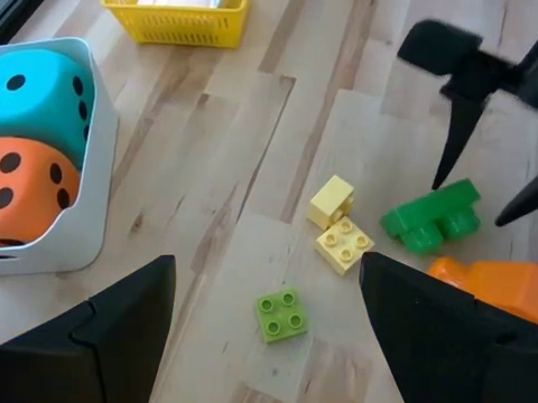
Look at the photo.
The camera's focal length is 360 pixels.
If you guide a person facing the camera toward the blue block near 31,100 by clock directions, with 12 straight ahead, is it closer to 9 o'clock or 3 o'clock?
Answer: 3 o'clock
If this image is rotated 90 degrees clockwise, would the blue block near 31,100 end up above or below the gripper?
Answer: above
